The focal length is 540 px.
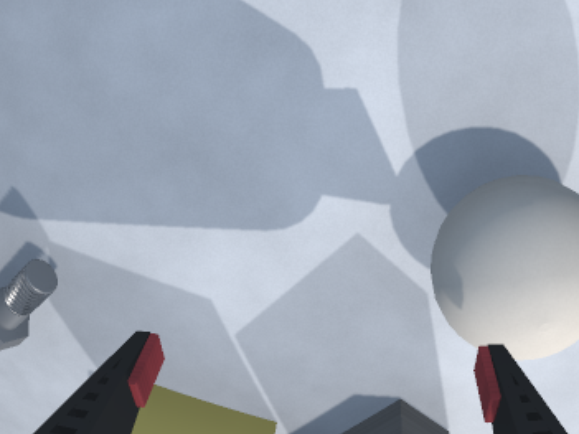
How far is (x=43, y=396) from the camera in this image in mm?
263

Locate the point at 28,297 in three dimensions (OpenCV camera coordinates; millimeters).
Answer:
(-105, 33, 199)

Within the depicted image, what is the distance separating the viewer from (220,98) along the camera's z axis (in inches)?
6.64

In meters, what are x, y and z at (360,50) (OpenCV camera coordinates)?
(0.021, -0.050, 0.155)

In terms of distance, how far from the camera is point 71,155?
7.36 inches

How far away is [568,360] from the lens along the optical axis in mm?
203

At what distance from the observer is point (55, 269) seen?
0.706ft

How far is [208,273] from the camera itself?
20.3cm

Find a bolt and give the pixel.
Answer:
[12, 306]

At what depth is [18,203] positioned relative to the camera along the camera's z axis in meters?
0.20

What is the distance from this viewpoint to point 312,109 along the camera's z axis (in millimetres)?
166

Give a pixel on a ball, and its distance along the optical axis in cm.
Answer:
[522,266], 12.6 cm
